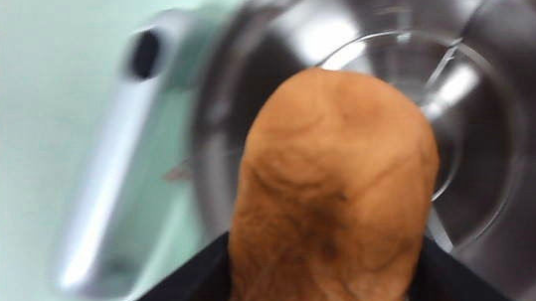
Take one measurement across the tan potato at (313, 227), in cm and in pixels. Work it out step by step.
Real span ≈ 4.6 cm
Edges: (234, 215), (420, 245)
Span in pixels = √((420 - 234)² + (245 - 215)²) = 188 px
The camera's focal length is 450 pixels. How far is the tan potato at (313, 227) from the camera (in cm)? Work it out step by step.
Distance = focal length · real span / span in pixels = 450 · 4.6 / 188 = 11.0 cm
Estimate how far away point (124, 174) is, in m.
0.19
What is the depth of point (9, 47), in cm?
25.1
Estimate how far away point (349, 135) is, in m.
0.10
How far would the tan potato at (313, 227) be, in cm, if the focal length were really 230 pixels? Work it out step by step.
Distance = focal length · real span / span in pixels = 230 · 4.6 / 188 = 5.6 cm
